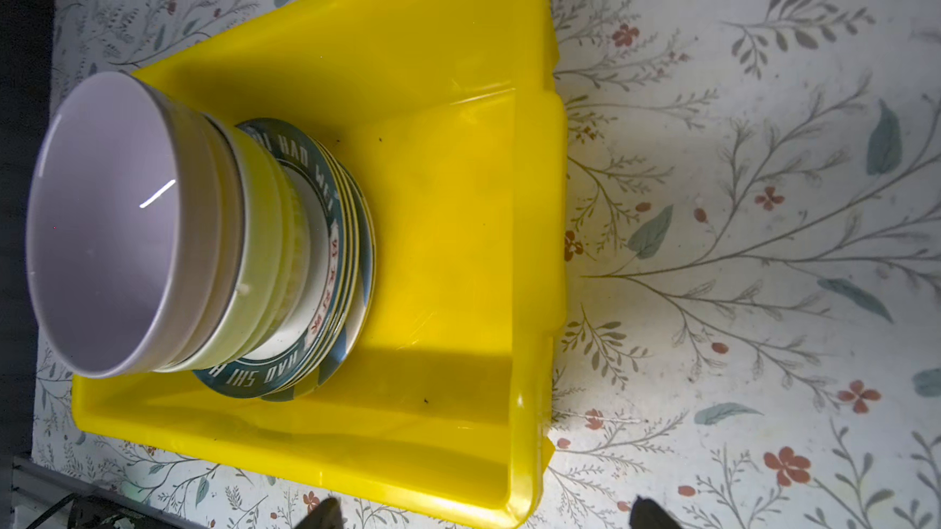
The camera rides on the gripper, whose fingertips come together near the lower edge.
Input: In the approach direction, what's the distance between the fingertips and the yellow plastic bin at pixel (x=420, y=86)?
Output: 8.7in
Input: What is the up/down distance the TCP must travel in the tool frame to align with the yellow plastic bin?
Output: Up by 4.2in
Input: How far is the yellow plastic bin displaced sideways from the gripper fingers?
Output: Left by 1.7in
